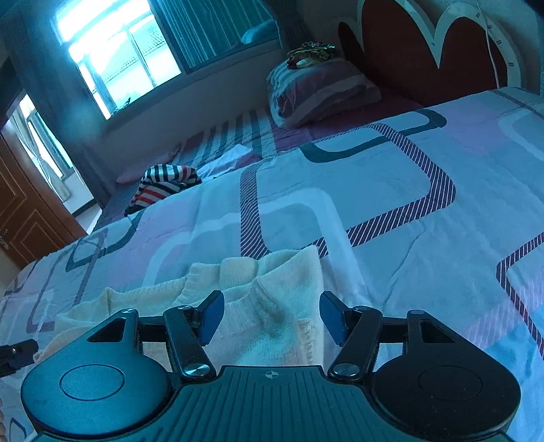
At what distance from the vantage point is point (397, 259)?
0.20 meters

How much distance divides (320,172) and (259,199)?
0.291 ft

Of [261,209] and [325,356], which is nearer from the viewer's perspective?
[325,356]

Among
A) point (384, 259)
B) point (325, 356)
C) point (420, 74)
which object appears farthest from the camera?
point (420, 74)

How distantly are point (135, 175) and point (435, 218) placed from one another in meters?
1.80

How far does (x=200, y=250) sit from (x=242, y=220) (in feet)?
0.21

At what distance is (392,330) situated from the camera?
80 millimetres

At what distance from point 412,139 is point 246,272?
29.1cm

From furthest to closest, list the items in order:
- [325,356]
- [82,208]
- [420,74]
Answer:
1. [82,208]
2. [420,74]
3. [325,356]

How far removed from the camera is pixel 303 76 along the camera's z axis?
1027 mm

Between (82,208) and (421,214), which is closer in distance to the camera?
(421,214)

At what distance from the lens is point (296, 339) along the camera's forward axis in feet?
0.55

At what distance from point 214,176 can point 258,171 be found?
2.124ft

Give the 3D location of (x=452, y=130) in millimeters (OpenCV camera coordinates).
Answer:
(273, -159, 288)

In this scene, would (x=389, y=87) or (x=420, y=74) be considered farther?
(x=389, y=87)

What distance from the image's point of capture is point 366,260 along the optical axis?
8.20 inches

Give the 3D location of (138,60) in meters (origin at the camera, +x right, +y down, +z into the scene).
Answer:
(-1.230, -1.610, 1.682)

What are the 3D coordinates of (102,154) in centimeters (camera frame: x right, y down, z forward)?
(-143.3, -68.6, 172.3)

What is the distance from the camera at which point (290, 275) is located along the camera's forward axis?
213mm

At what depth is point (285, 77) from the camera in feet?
3.73

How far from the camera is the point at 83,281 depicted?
1.198 feet

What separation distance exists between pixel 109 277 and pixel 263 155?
854 mm

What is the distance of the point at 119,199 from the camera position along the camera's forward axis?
4.727ft
